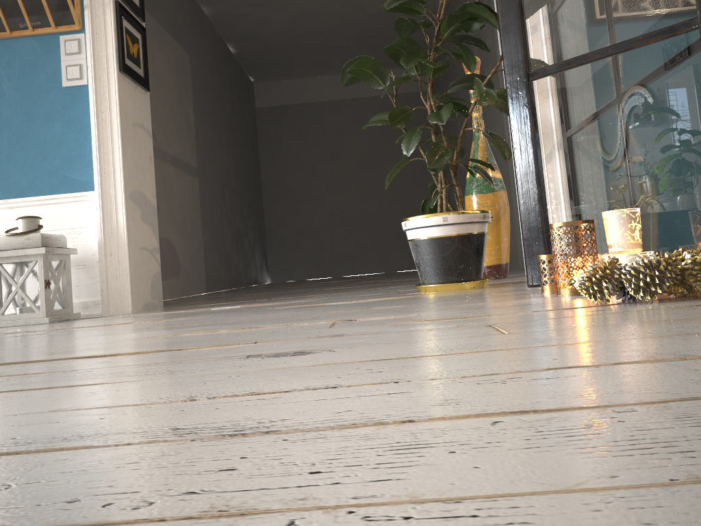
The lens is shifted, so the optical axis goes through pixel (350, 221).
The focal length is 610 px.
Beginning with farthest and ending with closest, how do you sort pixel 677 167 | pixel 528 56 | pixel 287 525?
1. pixel 528 56
2. pixel 677 167
3. pixel 287 525

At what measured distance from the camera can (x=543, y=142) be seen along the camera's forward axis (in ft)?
6.06

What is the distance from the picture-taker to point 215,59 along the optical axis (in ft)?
22.4

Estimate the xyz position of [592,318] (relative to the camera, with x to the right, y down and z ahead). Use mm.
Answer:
(409, 164, 1024)

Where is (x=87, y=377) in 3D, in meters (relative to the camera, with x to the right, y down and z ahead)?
(-0.37, 0.22, 0.86)

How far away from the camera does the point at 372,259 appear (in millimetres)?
8836

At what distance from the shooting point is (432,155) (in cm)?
229

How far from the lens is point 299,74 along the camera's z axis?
29.2 feet

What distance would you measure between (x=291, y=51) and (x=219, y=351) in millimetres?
7353

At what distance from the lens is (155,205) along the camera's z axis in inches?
130

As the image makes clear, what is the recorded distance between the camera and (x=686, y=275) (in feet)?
3.98

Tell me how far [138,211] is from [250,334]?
6.52 ft

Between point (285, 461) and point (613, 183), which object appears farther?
point (613, 183)

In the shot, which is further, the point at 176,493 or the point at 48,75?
the point at 48,75

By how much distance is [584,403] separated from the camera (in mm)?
472

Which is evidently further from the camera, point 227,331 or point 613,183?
point 613,183

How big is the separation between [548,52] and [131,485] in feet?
5.78

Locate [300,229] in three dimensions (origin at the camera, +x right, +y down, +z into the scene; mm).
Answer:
(-730, 121, 8914)

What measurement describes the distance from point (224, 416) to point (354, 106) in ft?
28.5

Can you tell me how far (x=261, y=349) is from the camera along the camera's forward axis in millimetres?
1002

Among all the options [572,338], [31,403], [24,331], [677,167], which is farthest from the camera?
[24,331]

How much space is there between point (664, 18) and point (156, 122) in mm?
3906

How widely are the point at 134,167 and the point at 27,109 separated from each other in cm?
58
